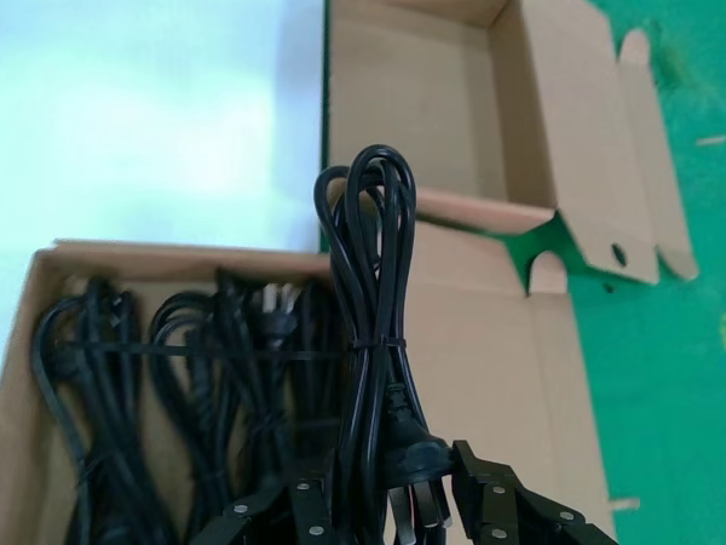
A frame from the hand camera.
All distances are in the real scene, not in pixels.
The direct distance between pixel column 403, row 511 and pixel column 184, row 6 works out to 42.0 cm.
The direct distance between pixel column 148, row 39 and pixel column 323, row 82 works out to 14.2 cm.
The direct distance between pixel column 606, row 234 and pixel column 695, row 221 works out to 17.1 cm.
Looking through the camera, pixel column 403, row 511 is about 13.7 cm away.
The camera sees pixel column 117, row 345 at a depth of 26.8 cm.
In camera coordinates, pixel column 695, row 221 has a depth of 51.3 cm.
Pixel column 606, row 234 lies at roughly 42.5 cm from the camera.
